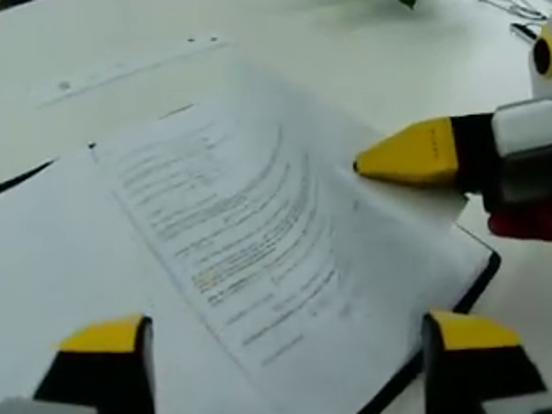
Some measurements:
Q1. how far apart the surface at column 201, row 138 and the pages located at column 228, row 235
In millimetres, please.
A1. 115 millimetres

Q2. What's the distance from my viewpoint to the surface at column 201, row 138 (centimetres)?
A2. 33.4 centimetres

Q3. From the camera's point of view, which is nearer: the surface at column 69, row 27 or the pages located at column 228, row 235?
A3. the pages located at column 228, row 235

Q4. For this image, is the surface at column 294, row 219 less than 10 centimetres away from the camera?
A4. no

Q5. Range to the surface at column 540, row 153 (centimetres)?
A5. 12.9 centimetres

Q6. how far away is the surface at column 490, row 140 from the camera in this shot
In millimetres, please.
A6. 143 millimetres

